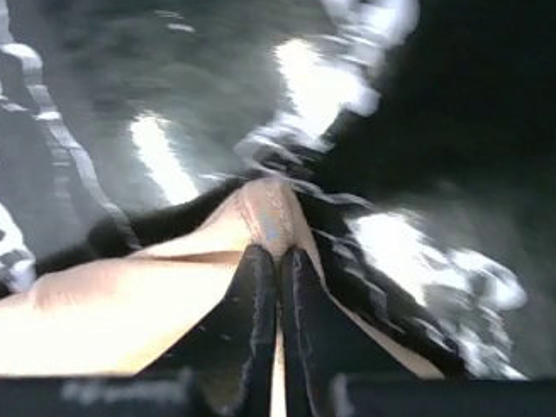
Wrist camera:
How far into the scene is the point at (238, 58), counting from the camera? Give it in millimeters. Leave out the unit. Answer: 143
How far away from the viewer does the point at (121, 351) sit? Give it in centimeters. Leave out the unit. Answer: 19.3
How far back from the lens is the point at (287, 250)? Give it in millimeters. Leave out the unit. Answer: 147
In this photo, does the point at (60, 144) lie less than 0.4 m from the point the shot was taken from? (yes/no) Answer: yes
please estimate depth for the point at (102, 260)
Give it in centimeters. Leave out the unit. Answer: 19.1
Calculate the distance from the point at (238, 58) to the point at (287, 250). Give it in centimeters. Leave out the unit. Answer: 4.3
